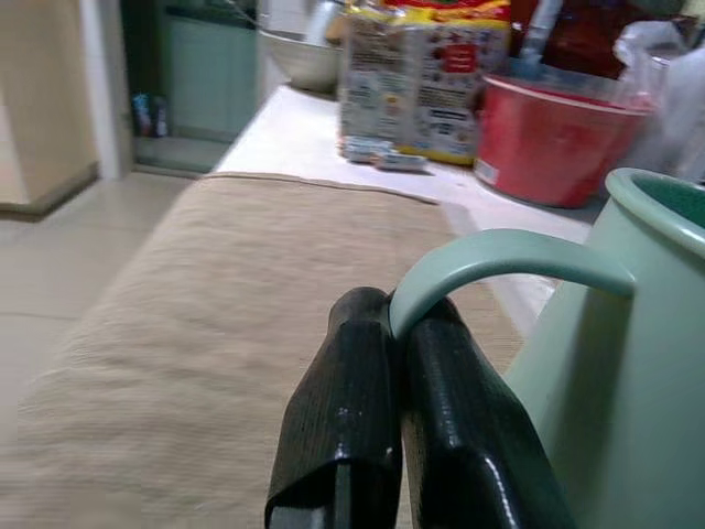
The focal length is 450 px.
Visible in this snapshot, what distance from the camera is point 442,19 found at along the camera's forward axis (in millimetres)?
387

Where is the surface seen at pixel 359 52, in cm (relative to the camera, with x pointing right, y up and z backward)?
(0.4, 18.8, -40.1)

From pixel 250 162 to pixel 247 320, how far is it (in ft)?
0.666

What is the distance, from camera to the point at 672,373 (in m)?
0.080

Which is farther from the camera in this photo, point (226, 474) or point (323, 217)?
point (323, 217)

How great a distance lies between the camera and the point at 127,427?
0.424 feet

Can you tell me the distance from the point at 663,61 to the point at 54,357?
0.411 meters

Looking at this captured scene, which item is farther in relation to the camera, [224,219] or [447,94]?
[447,94]

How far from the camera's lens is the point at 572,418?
100 millimetres

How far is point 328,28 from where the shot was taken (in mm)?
560

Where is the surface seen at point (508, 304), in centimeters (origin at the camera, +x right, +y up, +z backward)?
(7.8, -2.1, -22.8)

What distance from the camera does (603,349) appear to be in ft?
0.301

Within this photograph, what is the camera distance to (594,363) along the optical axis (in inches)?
3.69

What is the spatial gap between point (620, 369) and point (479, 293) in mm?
144

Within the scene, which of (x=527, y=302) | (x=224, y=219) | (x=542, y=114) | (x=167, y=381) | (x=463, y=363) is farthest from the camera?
(x=542, y=114)

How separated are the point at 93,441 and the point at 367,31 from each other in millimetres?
378

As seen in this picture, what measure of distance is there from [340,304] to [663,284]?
5.9 centimetres

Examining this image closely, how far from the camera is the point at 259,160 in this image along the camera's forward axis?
36.3 cm

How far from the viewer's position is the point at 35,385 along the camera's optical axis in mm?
138

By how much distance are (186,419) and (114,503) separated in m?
0.029

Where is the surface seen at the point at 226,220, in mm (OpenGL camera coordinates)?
(-74, 24, -257)

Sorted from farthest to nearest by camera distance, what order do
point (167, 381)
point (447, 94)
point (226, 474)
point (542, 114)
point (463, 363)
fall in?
point (447, 94)
point (542, 114)
point (167, 381)
point (226, 474)
point (463, 363)

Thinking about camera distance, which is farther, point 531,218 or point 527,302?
point 531,218
